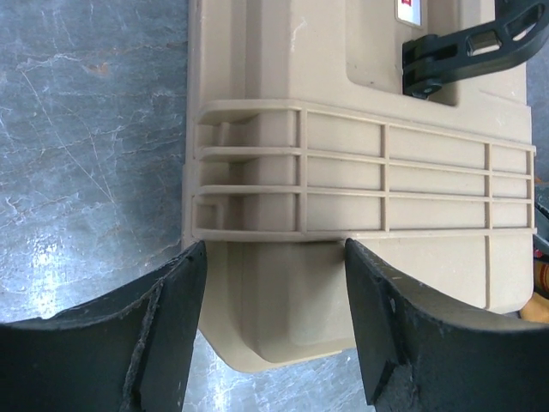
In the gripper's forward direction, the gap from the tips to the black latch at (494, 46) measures 3.7 inches.
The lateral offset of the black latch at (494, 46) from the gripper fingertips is 4.5 inches to the right.
